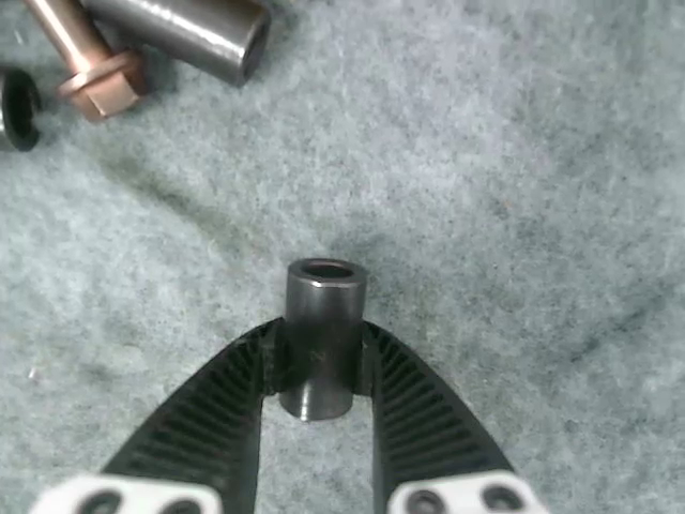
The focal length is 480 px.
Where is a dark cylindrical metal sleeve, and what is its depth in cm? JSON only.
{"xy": [326, 305], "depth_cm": 10.7}
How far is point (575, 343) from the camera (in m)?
0.136
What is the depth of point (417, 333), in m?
0.132
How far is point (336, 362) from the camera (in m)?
0.112
